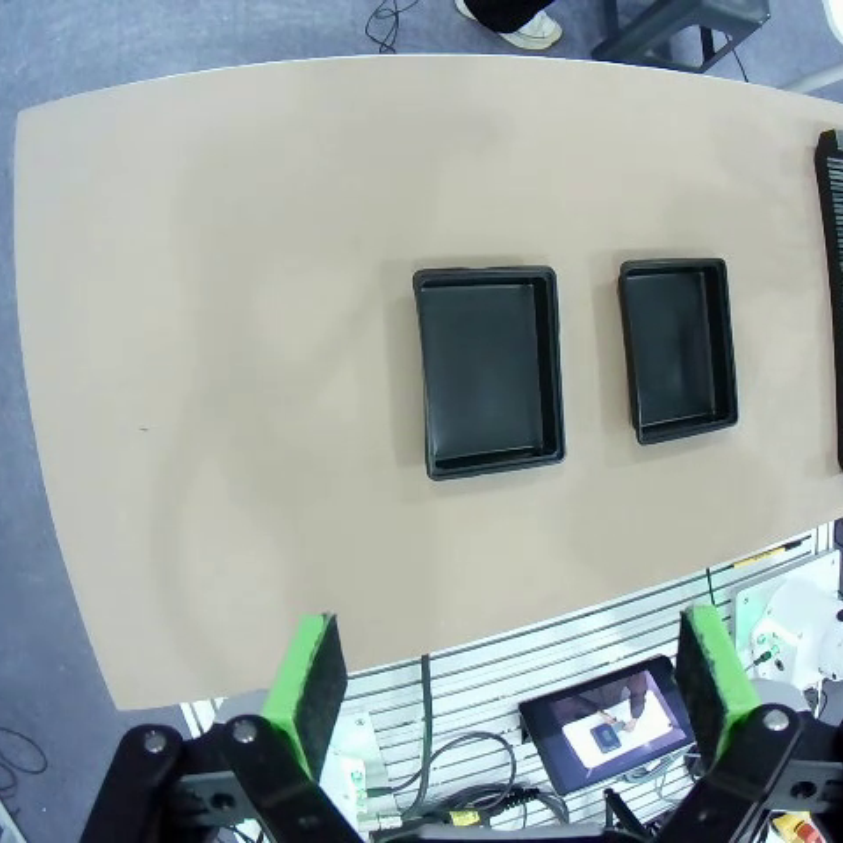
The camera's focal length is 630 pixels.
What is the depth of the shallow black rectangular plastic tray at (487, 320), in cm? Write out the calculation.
True span: about 19.0 cm
Opposite edges: (483, 269), (497, 472)
Apparent span = sqrt((497 - 483)^2 + (472 - 269)^2) = 203 px
Depth = focal length * true span / apparent span = 630 * 19.0 / 203 = 59.0 cm
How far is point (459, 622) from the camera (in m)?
0.632
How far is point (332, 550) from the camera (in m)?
0.577
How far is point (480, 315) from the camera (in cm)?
59.8
